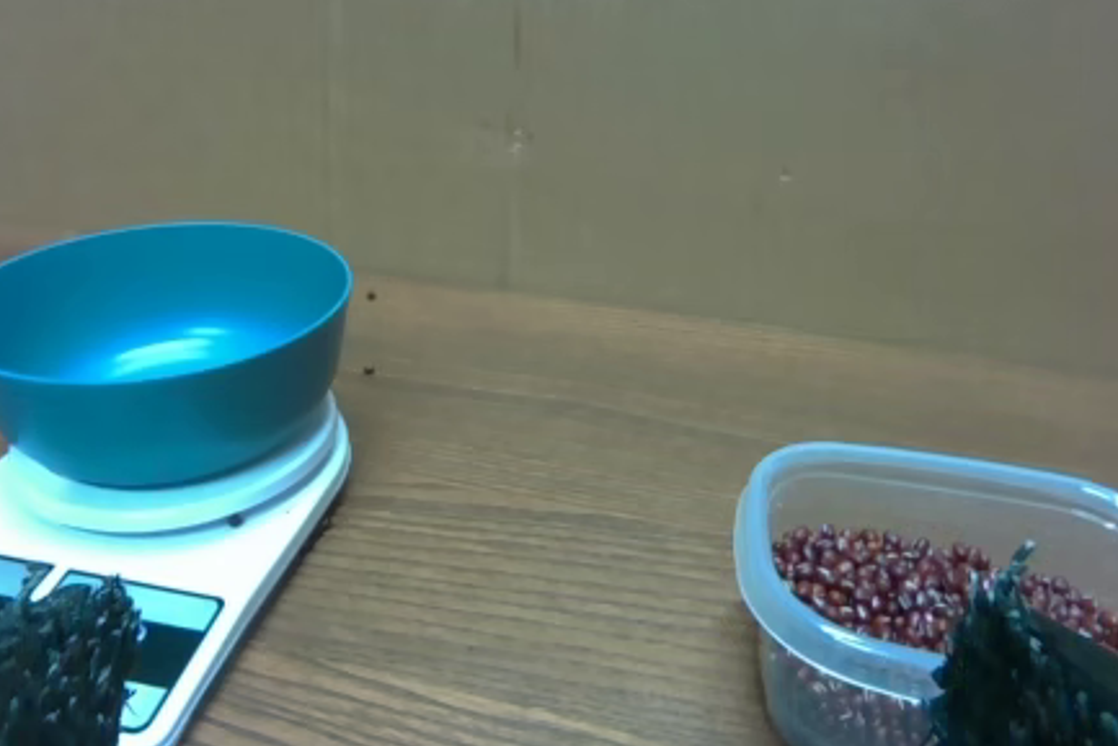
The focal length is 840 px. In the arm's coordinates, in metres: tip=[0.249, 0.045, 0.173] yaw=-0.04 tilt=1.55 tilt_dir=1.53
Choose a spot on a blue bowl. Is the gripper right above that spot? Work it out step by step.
Blue bowl: at (145, 342)
Going straight down, the gripper lands: below the image
Gap right in the image: about -0.206 m
Gap up in the image: about 0.317 m
Image right, in the arm's axes = (cos(yaw), sin(yaw)) = (cos(-0.04), sin(-0.04)) = (0.999, -0.040)
Image up, in the arm's axes = (-sin(yaw), cos(yaw)) = (0.040, 0.999)
Move = gap right * image right + gap up * image up = -0.206 * (0.999, -0.040) + 0.317 * (0.040, 0.999) = (-0.193, 0.325) m
New position = tip + move = (0.249, 0.045) + (-0.193, 0.325) = (0.056, 0.370) m
Length of the move = sqrt((-0.193)^2 + 0.325^2) = 0.378 m
Lined up (within 0.02 m)? 0.378 >= 0.02, so no
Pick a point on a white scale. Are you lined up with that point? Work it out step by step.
White scale: at (202, 543)
Going straight down, the gripper lands: below the image
Gap right in the image: about -0.133 m
Gap up in the image: about 0.194 m
Image right, in the arm's axes = (cos(yaw), sin(yaw)) = (cos(-0.04), sin(-0.04)) = (0.999, -0.040)
Image up, in the arm's axes = (-sin(yaw), cos(yaw)) = (0.040, 0.999)
Move = gap right * image right + gap up * image up = -0.133 * (0.999, -0.040) + 0.194 * (0.040, 0.999) = (-0.125, 0.199) m
New position = tip + move = (0.249, 0.045) + (-0.125, 0.199) = (0.124, 0.244) m
Length of the move = sqrt((-0.125)^2 + 0.199^2) = 0.235 m
Lined up (within 0.02 m)? 0.235 >= 0.02, so no
